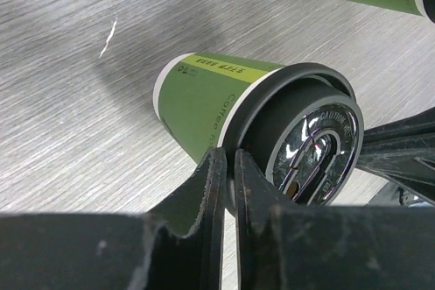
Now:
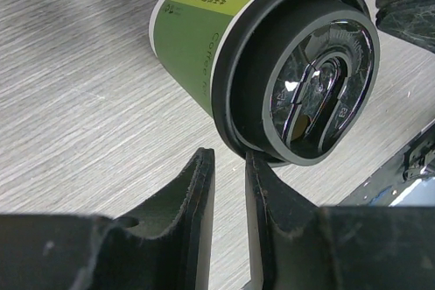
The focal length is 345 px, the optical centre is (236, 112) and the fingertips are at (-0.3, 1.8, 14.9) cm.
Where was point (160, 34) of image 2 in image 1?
[169, 90]
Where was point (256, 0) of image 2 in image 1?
[272, 75]
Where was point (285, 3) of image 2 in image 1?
[295, 81]
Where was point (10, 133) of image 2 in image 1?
[38, 193]
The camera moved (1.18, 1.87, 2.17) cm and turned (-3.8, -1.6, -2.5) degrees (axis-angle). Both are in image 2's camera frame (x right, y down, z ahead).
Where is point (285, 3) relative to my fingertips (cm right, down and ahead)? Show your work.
Match in image 1: (295, 81)
Lens distortion: small
With the camera's turn undone = (295, 81) rotated by (3.8, 1.6, 2.5) degrees = (307, 60)
Shift in y = 60 - 3 = 57 px
Pixels from centre = 60 - 112 = -52 px
Depth = (focal length · move down - pixels from centre · move ahead) / shift = (345 · 1.87 - (-52) · 2.17) / 57 = (645.15 - (-112.84)) / 57 = 757.99 / 57 = 13.3 cm
Right of the camera = (x - centre x) · depth / focal length = (285 - 236) · 13.3 / 345 = 1.9 cm
Down from the camera = (y - centre y) · depth / focal length = (3 - 112) · 13.3 / 345 = -4.2 cm
From the fingertips = (right, down, depth) - fingertips = (1.9, -4.2, 13.3) - (-0.3, 1.8, 14.9) = (2.2, -6.0, -1.6) cm
Would the fingertips close on that exact spot? no
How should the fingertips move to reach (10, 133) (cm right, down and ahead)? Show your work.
Match in image 1: (38, 193)
Lens distortion: small
With the camera's turn undone = (38, 193) rotated by (3.8, 1.6, 2.5) degrees = (50, 160)
Shift in x = 50 - 10 = 40 px
Pixels from centre = 50 - 236 = -186 px
Depth = (focal length · move right - pixels from centre · move ahead) / shift = (345 · 1.18 - (-186) · 2.17) / 40 = (407.1 - (-403.62)) / 40 = 810.72 / 40 = 20.3 cm
Right of the camera ≈ -13.5 cm
Down from the camera ≈ 1.3 cm
From the fingertips = (right, down, depth) - fingertips = (-13.5, 1.3, 20.3) - (-0.3, 1.8, 14.9) = (-13.2, -0.5, 5.4) cm
Would the fingertips close on that exact spot? no
